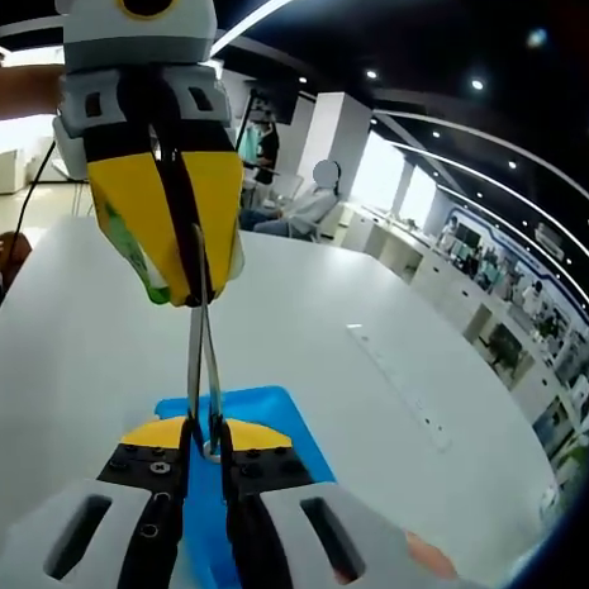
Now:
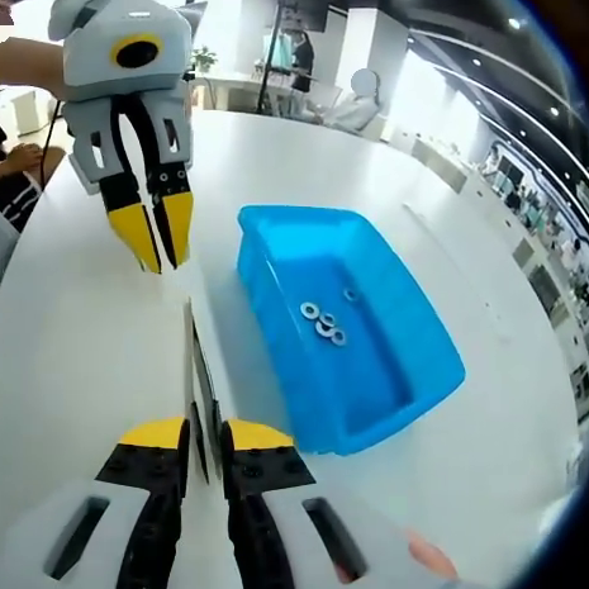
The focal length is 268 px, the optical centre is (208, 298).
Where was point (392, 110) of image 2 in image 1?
[352, 195]
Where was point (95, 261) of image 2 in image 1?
[36, 419]
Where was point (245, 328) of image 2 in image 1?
hidden
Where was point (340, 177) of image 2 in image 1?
[281, 310]
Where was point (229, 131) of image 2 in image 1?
hidden
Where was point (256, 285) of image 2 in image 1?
hidden
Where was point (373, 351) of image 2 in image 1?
hidden
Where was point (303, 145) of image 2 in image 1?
[250, 267]
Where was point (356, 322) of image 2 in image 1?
hidden
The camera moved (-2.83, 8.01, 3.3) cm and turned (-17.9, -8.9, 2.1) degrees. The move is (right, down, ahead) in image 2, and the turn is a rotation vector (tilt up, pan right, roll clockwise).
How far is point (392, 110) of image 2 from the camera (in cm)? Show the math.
Same point in image 1: (352, 195)
Lens distortion: too large to triangulate
Depth by eye ≈ 267.1 cm
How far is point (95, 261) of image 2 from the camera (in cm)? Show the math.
Same point in image 1: (36, 419)
Lens distortion: too large to triangulate
Depth by eye ≈ 21.0 cm
